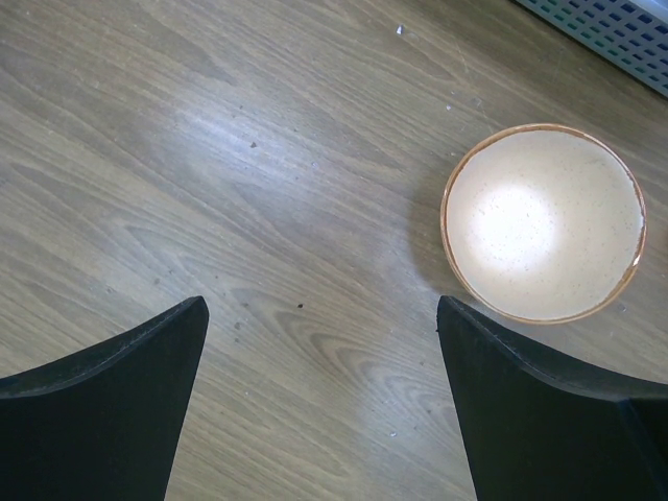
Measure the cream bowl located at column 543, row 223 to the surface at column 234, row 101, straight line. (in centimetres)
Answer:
23.3 centimetres
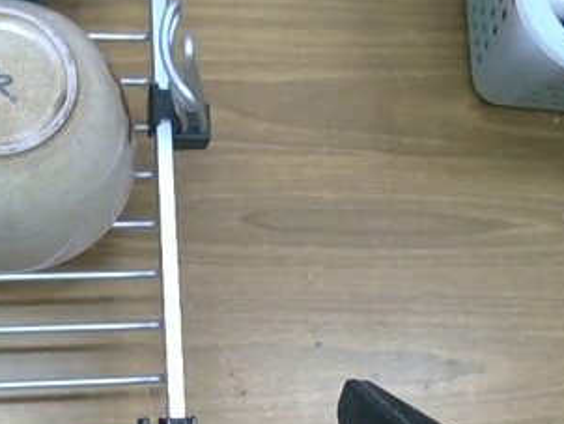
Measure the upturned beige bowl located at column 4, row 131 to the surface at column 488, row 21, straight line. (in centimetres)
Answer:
27.5 centimetres
